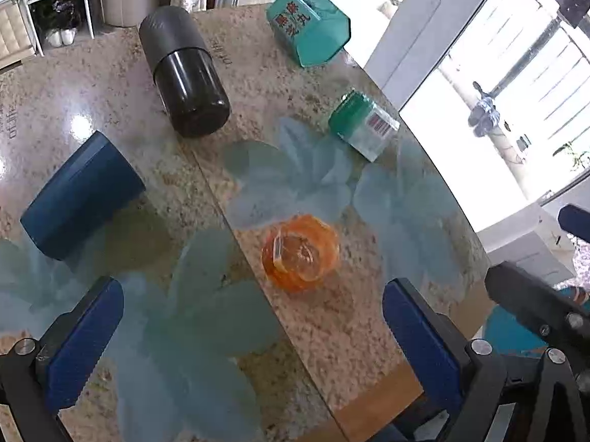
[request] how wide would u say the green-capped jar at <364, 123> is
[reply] 7.6 centimeters
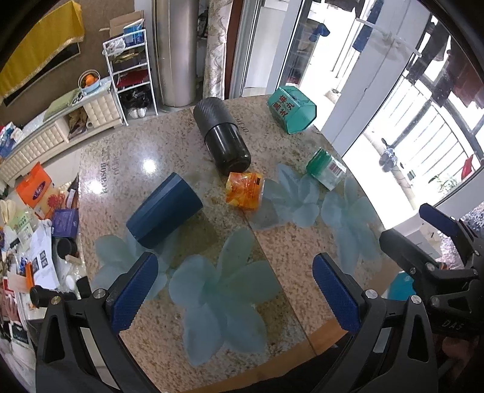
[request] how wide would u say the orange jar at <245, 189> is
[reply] 5.8 centimeters
